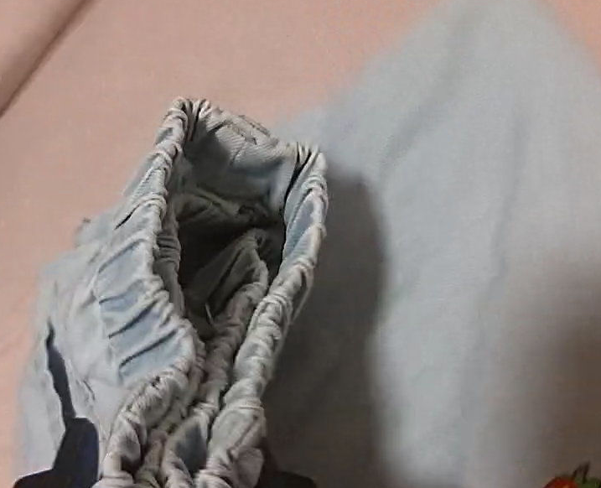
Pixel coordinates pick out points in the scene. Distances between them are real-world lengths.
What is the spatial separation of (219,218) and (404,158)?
0.080 metres

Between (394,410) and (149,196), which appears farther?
(394,410)

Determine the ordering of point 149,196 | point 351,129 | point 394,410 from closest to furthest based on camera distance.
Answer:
point 149,196, point 394,410, point 351,129

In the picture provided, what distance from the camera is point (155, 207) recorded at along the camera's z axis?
12.2cm

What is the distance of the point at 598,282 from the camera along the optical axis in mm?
137

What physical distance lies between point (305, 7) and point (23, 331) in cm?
29.5

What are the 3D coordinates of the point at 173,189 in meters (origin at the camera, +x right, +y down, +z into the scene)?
(-0.033, -0.015, 0.137)

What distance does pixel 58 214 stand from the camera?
0.369 metres

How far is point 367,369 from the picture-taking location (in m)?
0.173

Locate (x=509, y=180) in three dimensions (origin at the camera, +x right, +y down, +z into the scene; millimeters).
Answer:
(70, -22, 163)

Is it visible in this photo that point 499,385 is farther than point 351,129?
No

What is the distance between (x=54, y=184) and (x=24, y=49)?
257 mm

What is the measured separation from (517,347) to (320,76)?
0.149m

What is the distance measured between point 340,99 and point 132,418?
0.169 metres

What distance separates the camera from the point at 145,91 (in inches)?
13.77

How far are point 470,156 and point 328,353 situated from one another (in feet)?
0.281

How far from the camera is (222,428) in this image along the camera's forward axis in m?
0.099

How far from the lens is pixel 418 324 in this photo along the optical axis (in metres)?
0.167

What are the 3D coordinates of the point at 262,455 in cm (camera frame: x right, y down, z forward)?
(-0.6, 4.3, 10.0)

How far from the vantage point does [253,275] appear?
0.460 ft

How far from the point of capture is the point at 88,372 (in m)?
0.118

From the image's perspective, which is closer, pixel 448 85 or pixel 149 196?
pixel 149 196

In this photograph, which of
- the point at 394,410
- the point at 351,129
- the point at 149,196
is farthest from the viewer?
the point at 351,129
